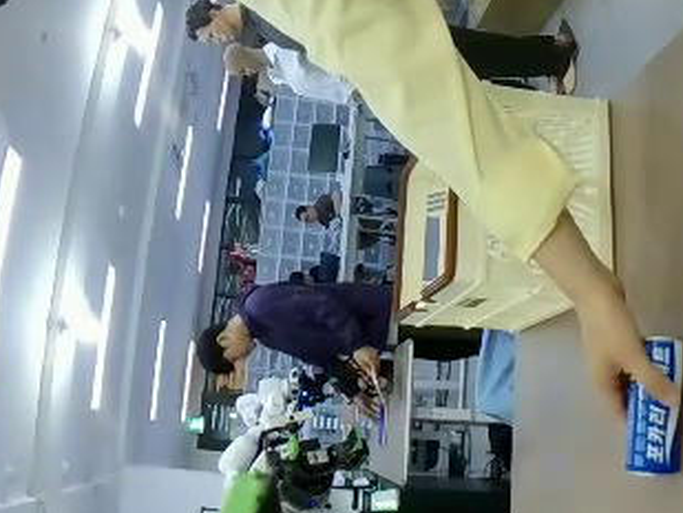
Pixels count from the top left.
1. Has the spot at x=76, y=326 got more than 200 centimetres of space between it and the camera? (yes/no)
yes
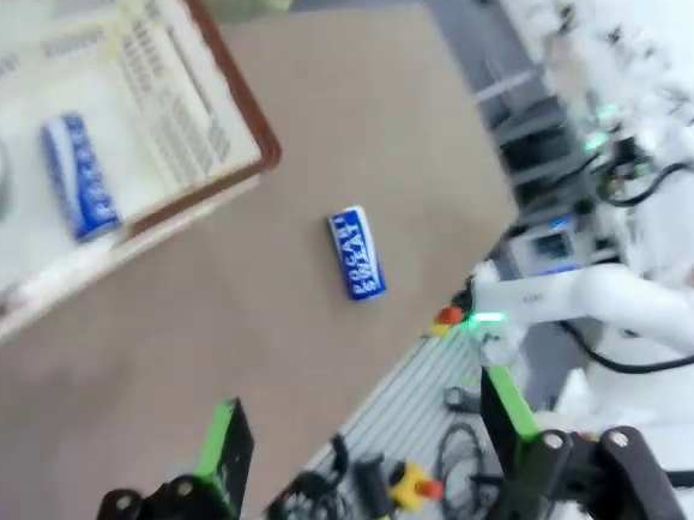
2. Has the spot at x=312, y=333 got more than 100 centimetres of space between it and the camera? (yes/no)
no
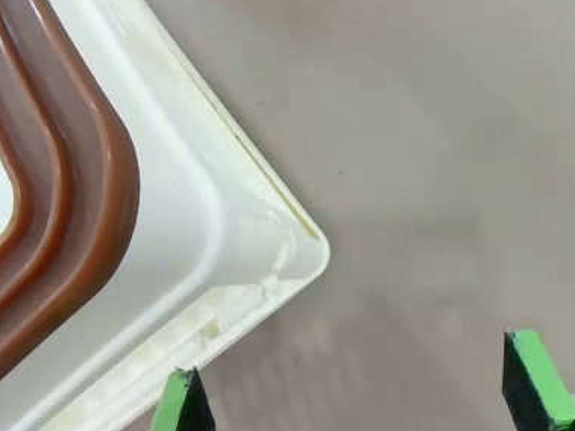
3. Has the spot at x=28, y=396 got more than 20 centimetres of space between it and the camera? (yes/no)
no
